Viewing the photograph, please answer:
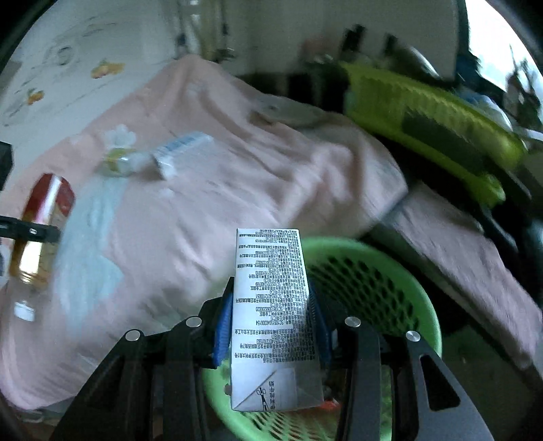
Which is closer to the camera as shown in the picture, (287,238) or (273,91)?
(287,238)

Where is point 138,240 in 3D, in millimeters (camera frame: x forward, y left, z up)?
(236, 174, -12)

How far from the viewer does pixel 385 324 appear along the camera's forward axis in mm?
264

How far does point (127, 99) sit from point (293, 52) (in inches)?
21.09

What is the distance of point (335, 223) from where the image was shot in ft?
0.92

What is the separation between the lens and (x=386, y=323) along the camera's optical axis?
0.26 m

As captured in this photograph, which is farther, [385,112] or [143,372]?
[385,112]

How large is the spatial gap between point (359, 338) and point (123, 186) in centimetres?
43.3

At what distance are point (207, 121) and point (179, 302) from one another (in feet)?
1.36

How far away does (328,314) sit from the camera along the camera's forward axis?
0.08 meters

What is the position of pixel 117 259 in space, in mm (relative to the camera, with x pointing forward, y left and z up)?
(215, 198, -37)

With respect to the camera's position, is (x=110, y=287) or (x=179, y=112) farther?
(x=179, y=112)

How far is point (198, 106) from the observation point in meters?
0.44

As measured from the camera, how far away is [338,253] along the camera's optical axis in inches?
10.63

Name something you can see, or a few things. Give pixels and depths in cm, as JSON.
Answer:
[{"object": "carton", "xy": [273, 319], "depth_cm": 9.1}, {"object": "green basket", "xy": [400, 267], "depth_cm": 23.1}]

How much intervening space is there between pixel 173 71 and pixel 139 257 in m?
0.52

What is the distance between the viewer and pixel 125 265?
20.9 centimetres

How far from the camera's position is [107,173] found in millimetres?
379
